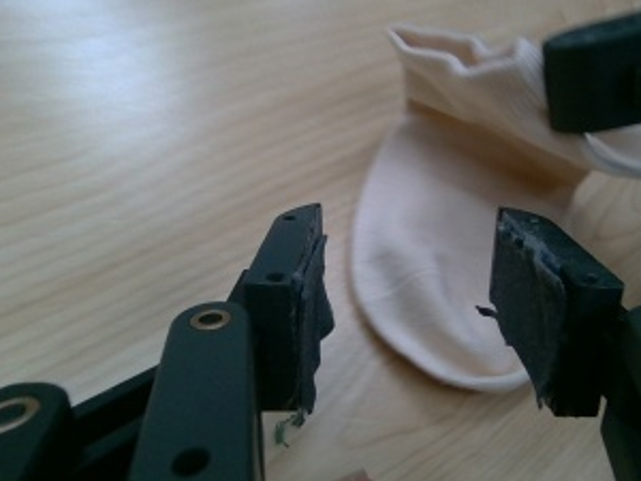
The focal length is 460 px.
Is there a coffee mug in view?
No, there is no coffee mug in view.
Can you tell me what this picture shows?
A dark robotic gripper with worn pads is held open over a pale, sock-like piece of fabric on a light wood-grain surface.
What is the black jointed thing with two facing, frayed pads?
A robotic gripper
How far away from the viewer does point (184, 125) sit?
18.0 cm
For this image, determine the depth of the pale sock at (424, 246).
15.3 cm
